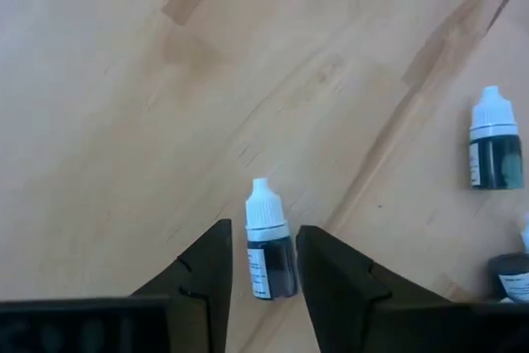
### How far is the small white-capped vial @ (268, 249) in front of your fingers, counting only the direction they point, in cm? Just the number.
1.2

